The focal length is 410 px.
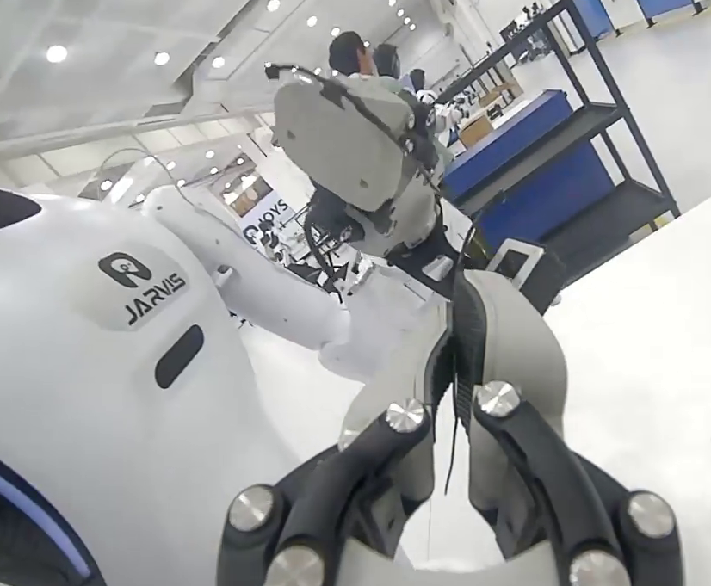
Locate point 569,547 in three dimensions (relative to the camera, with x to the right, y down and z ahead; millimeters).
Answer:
(33, 39, 56)

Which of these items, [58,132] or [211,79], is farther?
[211,79]

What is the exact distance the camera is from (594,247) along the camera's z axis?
130.6 centimetres

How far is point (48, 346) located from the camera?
0.290m

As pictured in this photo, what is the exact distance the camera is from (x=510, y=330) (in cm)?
9.7

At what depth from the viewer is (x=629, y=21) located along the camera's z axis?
4847 millimetres

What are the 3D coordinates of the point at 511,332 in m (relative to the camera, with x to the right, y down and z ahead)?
(0.040, 0.010, 0.096)

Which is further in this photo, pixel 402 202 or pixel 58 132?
pixel 58 132

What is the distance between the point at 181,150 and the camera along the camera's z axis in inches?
250.16

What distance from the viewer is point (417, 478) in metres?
0.087

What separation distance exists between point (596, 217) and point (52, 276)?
164.2 centimetres

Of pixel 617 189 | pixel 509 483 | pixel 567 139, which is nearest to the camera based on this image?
pixel 509 483

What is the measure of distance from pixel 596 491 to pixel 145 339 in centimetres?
33.1

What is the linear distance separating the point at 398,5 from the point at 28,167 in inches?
205.57

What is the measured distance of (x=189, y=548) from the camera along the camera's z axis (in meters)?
0.358

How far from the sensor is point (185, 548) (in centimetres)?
35.5

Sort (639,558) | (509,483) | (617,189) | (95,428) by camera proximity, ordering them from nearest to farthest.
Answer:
(639,558) < (509,483) < (95,428) < (617,189)

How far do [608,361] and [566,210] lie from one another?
1.304 m

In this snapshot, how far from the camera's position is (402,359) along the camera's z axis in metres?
0.105

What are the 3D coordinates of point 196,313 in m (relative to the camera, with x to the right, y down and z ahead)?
(-0.134, 0.018, 0.397)

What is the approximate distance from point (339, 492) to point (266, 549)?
0.015 metres

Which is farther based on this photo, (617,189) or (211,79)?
(211,79)

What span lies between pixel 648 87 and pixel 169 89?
18.921ft
